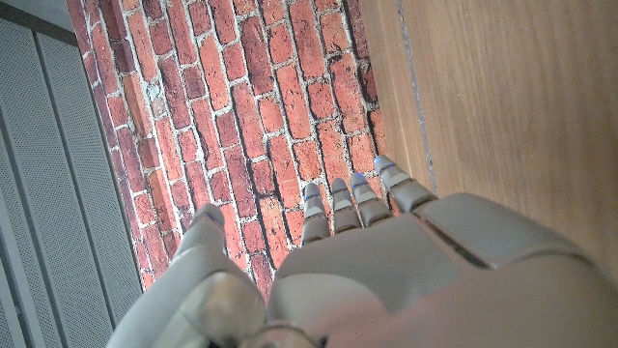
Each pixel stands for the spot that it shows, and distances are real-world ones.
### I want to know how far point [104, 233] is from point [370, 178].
57.9 in

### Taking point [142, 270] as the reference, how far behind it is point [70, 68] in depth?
21.2 in

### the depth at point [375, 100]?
20.8 in

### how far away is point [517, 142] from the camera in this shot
5.2 in

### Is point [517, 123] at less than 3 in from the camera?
no

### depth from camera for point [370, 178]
21.3 in

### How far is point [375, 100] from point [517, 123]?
16.9 in

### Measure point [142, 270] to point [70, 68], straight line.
51.4 in

